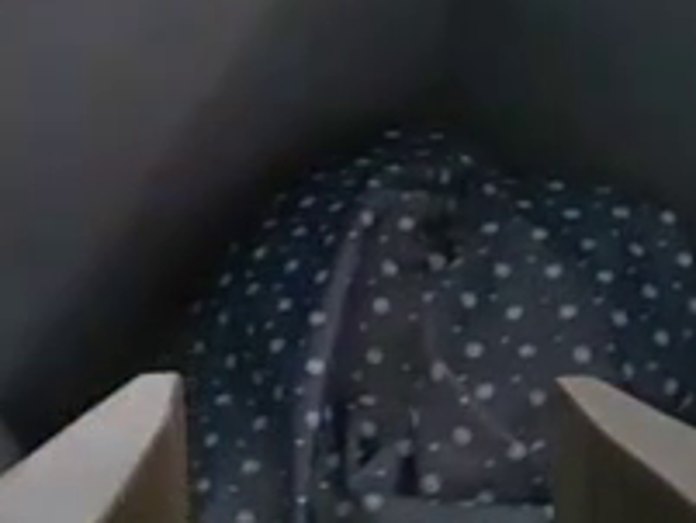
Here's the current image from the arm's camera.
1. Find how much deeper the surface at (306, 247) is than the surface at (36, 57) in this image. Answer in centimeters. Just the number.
5.5
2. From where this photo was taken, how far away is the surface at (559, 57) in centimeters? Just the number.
38.1
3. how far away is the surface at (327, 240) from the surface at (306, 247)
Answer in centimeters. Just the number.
0.8
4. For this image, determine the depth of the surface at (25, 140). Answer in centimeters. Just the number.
32.3
